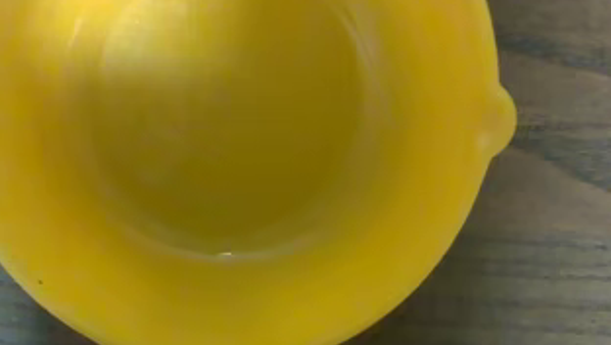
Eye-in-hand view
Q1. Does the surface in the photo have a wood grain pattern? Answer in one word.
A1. Yes

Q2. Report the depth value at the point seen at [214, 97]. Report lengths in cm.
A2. 10.1

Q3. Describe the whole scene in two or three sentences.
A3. A round, shiny yellow bowl-like container fills most of the view, seen from above and cut off at the top and left. A small rounded bump sticks out from its rim on the right. It sits on a brownish-grey surface with a wood grain pattern.

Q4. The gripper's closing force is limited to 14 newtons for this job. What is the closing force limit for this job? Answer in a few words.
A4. 14 newtons

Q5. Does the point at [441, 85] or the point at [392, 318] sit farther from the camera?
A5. point at [392, 318]

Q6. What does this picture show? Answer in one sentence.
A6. It shows a round yellow bowl-like container seen from above on a surface with a wood grain pattern.

